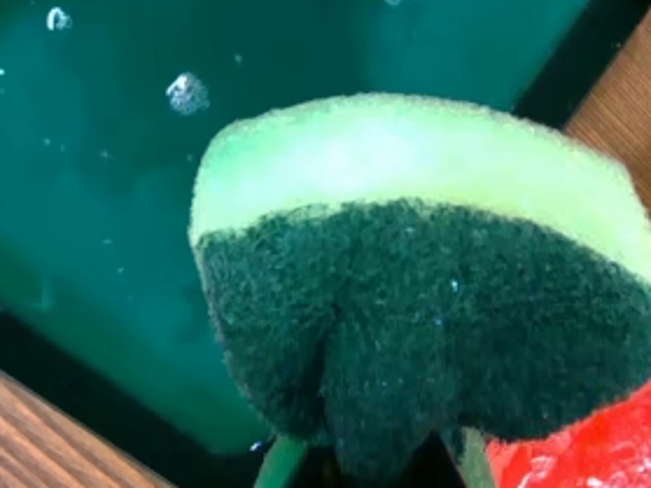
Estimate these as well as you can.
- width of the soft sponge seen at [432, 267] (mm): 45
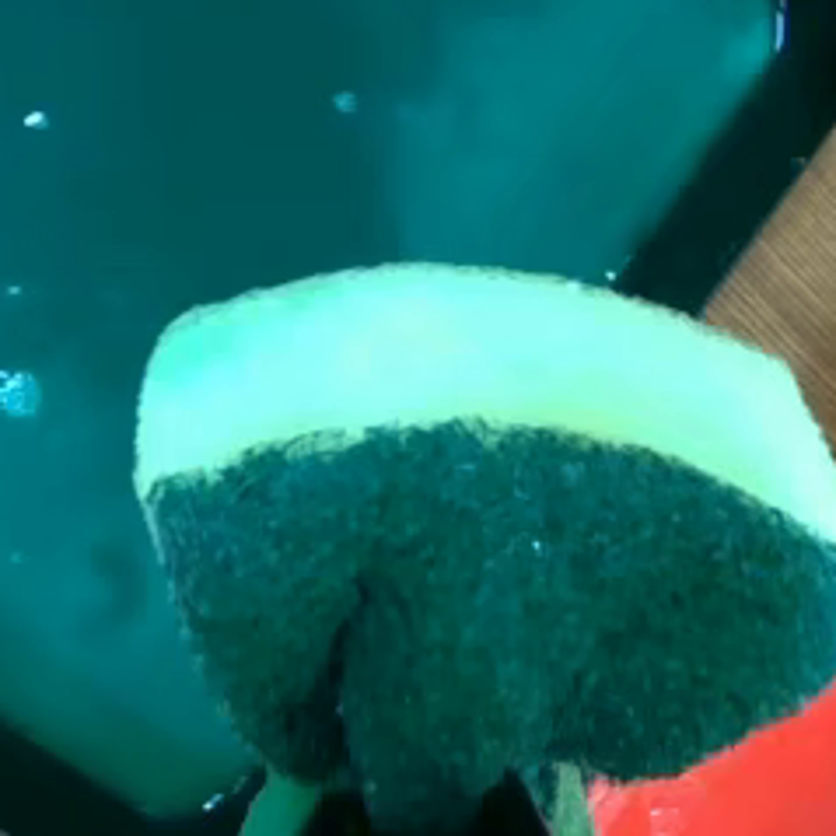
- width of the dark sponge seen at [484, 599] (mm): 40
